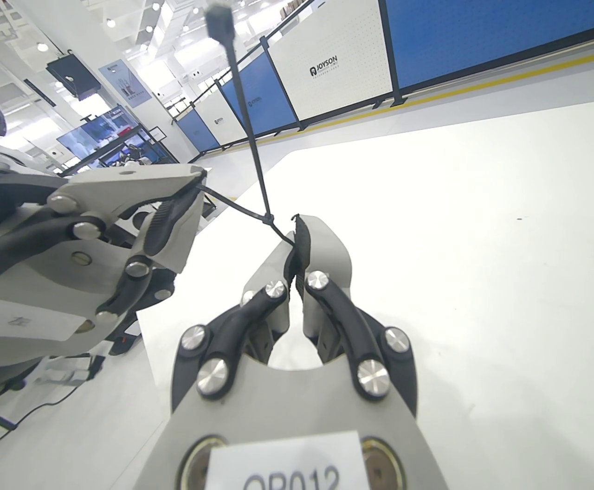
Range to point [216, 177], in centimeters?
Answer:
~330.9 cm
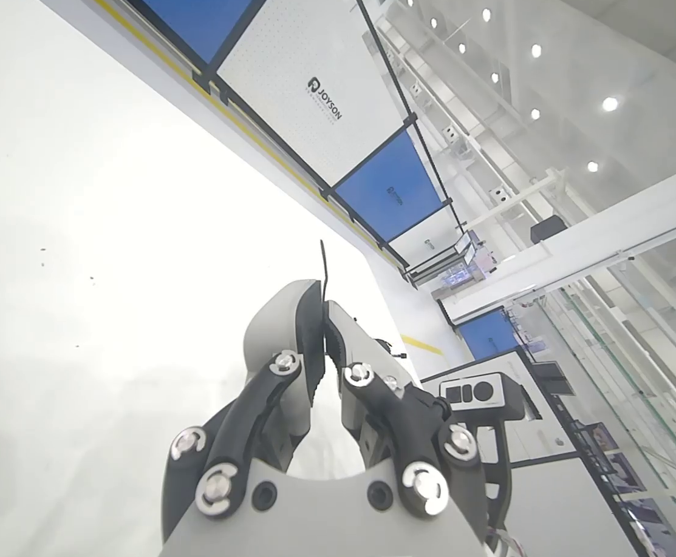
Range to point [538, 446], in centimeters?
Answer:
~82.5 cm
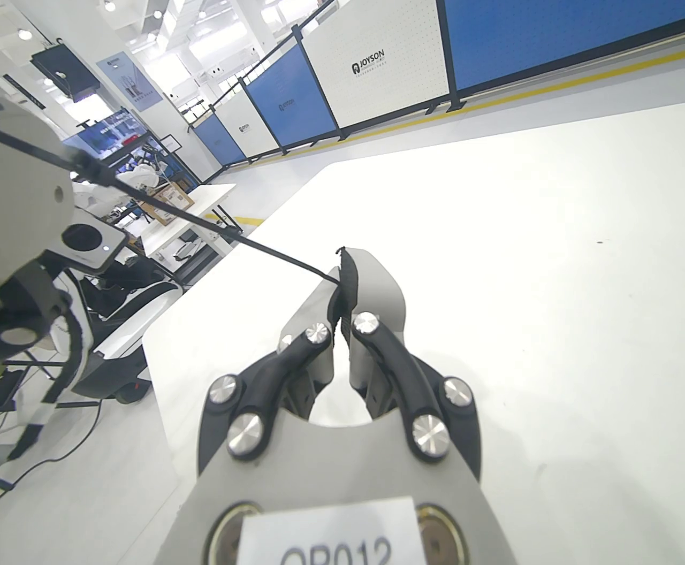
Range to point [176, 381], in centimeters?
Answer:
~31.5 cm
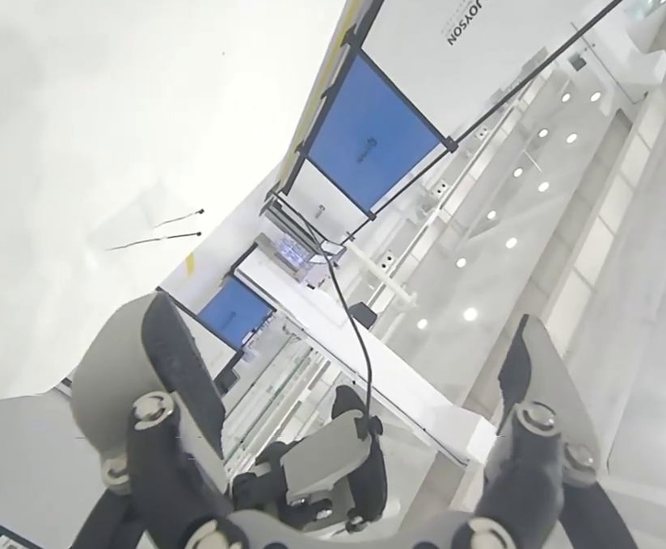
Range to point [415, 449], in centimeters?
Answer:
~465.2 cm
